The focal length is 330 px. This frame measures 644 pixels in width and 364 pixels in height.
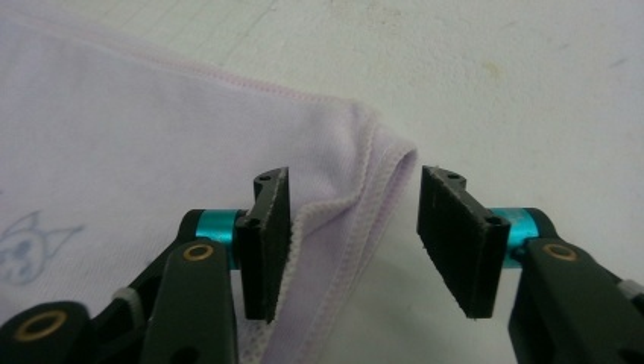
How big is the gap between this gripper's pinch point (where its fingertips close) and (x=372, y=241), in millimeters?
17

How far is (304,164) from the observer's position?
0.125 m

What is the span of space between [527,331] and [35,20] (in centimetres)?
29.6

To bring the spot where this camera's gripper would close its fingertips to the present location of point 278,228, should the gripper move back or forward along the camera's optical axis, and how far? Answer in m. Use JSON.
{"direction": "back", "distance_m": 0.025}

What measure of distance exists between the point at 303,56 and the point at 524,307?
5.73 inches

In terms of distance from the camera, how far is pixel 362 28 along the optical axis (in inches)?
6.85

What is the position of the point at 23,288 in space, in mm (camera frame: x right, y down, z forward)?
(-104, 37, 114)

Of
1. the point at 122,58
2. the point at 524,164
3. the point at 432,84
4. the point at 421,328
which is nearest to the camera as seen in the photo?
the point at 421,328

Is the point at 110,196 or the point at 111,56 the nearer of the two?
the point at 110,196

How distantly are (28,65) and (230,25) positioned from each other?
0.391 ft

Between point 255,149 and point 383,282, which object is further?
point 255,149

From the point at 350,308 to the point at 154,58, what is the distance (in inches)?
6.52

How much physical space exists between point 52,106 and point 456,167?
202 mm

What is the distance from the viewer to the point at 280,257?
0.288 ft

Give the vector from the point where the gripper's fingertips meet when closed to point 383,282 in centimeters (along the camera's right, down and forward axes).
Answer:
(1.3, 2.9, 0.2)

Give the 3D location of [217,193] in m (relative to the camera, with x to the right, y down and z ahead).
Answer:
(-0.040, 0.005, 0.128)

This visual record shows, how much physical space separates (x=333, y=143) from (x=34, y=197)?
13.6 centimetres

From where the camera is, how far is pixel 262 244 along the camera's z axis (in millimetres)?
71

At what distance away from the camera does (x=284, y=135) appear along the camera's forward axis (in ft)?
0.460

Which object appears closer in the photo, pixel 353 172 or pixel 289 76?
pixel 353 172

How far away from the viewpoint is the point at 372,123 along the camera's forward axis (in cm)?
13.7

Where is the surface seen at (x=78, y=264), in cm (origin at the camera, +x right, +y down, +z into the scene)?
(-8.8, 3.0, 11.8)

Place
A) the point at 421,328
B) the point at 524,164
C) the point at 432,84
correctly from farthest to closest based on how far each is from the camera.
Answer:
the point at 432,84, the point at 524,164, the point at 421,328

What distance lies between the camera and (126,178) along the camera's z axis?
0.480 feet

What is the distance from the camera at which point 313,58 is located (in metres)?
0.167

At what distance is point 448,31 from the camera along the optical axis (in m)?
0.167

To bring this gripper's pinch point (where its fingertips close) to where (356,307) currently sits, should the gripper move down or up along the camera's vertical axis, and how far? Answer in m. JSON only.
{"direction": "down", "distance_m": 0.036}
